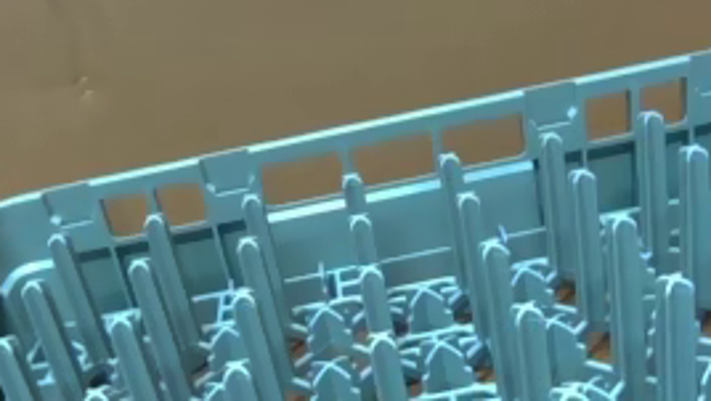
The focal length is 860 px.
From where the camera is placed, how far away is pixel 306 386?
434mm

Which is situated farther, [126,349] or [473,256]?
[473,256]

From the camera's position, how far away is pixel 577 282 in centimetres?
46.7

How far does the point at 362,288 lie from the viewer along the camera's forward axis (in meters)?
0.462

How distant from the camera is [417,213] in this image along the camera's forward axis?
49.9 cm

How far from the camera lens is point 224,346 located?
1.457ft

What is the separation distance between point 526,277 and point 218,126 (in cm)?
24.7

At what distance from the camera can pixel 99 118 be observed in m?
0.591

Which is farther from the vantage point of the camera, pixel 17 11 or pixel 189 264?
pixel 17 11

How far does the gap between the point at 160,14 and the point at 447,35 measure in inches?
7.49

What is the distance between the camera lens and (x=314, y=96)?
23.48 inches

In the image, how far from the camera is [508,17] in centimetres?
58.5

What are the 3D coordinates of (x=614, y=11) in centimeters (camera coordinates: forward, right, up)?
(58.8, 17.2, 12.5)

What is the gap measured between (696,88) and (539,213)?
0.367 feet

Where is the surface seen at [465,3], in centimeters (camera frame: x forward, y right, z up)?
(57.9, 7.2, 12.8)

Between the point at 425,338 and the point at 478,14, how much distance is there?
0.245 metres

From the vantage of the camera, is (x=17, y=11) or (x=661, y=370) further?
(x=17, y=11)
